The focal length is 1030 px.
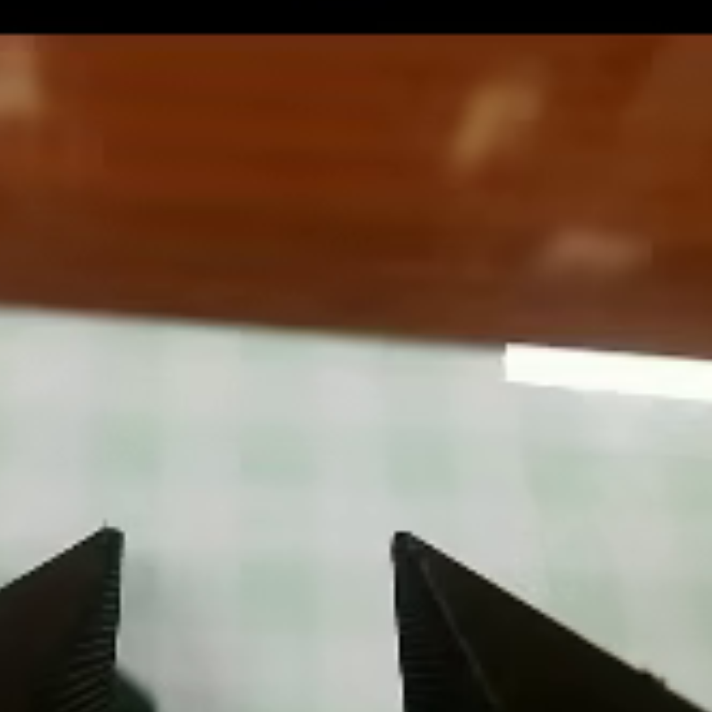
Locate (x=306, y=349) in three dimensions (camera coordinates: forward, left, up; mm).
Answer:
(556, 27, 3)

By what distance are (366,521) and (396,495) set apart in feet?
0.072

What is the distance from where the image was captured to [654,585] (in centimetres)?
52.2

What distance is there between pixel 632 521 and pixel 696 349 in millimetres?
133

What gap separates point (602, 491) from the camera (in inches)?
21.54

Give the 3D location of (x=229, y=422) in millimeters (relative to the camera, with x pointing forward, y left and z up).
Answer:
(524, 65, -34)

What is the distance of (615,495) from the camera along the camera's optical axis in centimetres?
54.7

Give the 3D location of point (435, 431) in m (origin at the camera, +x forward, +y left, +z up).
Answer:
(0.547, -0.042, -0.040)

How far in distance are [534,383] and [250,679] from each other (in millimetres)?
229

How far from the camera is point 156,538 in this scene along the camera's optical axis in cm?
48.3

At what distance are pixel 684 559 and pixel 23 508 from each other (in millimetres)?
331

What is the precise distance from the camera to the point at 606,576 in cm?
51.9

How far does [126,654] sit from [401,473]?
0.542 ft

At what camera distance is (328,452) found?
0.527m

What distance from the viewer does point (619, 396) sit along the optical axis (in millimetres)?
581

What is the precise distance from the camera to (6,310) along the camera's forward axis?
0.531m

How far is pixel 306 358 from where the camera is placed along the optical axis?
1.817 ft
